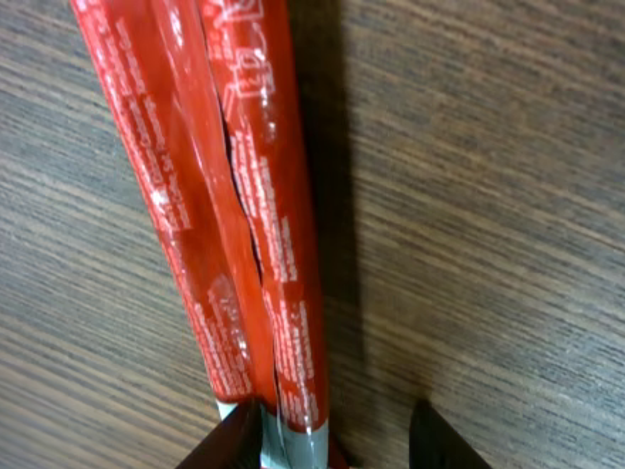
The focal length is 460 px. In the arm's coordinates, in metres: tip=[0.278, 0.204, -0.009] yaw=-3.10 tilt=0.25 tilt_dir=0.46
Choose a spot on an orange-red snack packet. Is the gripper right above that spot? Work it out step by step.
Orange-red snack packet: at (191, 56)
Where the gripper would land: (335, 423)
Gap right in the image ≈ -0.021 m
Gap up in the image ≈ 0.069 m
Image right, in the arm's axes = (cos(yaw), sin(yaw)) = (cos(-3.10), sin(-3.10)) = (-0.999, -0.042)
Image up, in the arm's axes = (-sin(yaw), cos(yaw)) = (0.042, -0.999)
Move = gap right × image right + gap up × image up = -0.021 × (-0.999, -0.042) + 0.069 × (0.042, -0.999) = (0.024, -0.068) m
Goal = tip + move = (0.278, 0.204) + (0.024, -0.068) = (0.302, 0.136) m
Length of the move = √(0.024² + (-0.068)²) = 0.072 m
Lined up (within 0.02 m)? 0.072 ≥ 0.02, so no
